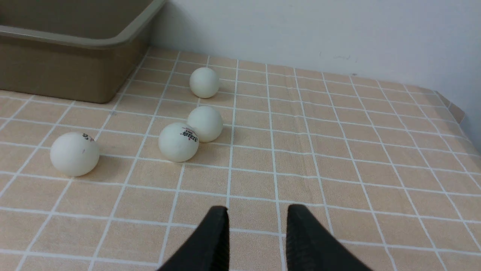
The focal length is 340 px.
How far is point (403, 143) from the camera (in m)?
0.447
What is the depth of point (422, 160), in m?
0.422
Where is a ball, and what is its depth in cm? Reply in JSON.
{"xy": [74, 149], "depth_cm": 29.6}
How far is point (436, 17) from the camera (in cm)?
52.7
